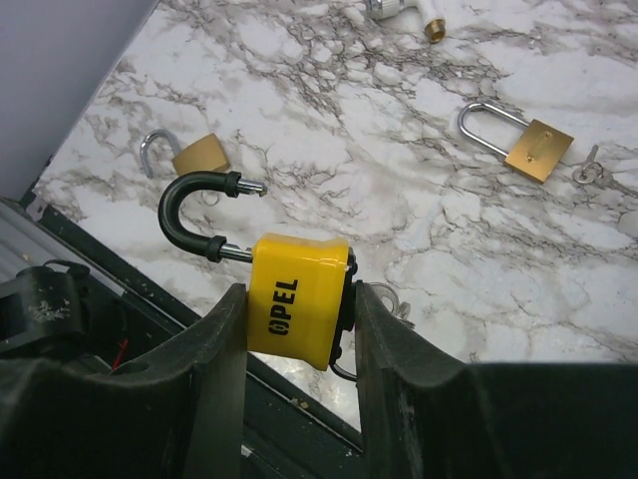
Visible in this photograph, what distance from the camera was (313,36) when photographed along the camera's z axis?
0.512 meters

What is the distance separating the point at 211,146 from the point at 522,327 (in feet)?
1.337

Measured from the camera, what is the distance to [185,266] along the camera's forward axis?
1.577ft

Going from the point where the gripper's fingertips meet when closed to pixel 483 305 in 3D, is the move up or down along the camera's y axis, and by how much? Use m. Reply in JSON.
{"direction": "down", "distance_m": 0.045}

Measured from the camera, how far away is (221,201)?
0.489 meters

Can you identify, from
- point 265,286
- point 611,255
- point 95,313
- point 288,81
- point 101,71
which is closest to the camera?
point 265,286

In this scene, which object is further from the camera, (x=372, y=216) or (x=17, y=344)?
(x=372, y=216)

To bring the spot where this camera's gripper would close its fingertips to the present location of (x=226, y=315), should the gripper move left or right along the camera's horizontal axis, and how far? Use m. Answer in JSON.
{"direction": "left", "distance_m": 0.020}

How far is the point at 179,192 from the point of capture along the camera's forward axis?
151mm

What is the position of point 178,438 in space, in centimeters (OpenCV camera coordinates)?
(-2.3, 3.1, 6.2)

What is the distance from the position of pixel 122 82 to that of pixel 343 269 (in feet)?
1.924

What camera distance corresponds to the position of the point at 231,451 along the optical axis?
0.313ft

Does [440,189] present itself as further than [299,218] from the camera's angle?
No

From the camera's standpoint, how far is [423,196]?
43.1cm

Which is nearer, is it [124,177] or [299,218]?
[299,218]

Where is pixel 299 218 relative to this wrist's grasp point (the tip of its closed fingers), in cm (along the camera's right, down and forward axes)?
(-2.0, -4.7, 31.1)

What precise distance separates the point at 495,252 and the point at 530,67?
0.713ft

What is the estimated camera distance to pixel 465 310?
0.396m

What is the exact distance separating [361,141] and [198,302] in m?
0.272

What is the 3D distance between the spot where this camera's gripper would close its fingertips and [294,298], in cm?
1.1

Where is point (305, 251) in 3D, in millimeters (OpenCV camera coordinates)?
(-6, 4, 136)

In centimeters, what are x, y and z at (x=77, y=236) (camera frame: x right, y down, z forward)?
(-33.5, -0.8, 53.2)

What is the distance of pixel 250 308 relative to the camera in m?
0.118

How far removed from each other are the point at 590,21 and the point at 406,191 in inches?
10.96

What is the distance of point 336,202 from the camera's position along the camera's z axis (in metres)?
0.453

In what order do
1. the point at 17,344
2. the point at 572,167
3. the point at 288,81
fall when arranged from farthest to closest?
the point at 288,81 → the point at 572,167 → the point at 17,344

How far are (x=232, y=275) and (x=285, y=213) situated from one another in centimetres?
9.7
